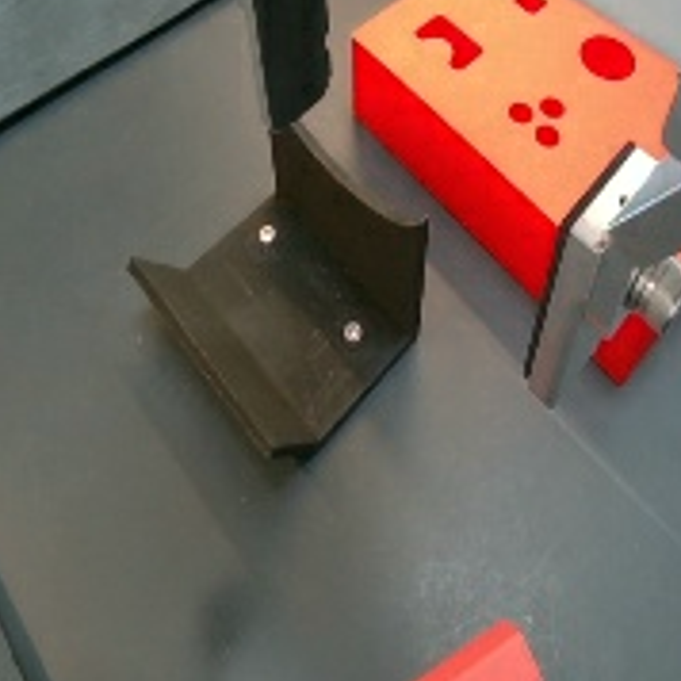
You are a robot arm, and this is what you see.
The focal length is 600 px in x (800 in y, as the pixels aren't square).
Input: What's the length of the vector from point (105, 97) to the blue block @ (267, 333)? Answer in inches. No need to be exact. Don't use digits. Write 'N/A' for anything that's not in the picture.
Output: N/A
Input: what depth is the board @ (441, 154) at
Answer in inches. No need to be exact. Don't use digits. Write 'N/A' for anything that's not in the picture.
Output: Fourteen inches.
